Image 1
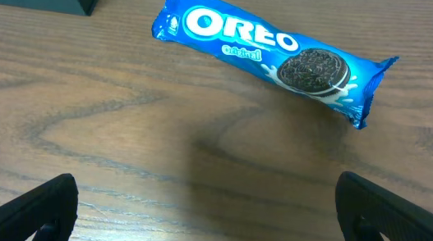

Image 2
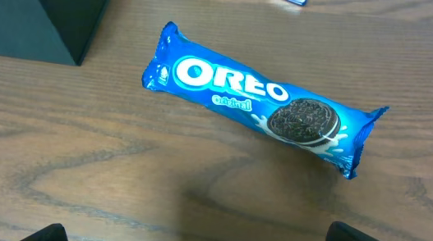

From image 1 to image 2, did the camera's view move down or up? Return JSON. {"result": "up"}
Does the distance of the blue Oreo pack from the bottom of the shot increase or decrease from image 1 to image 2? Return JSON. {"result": "decrease"}
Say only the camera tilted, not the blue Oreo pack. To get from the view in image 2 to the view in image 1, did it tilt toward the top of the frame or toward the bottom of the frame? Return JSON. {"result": "toward the bottom of the frame"}
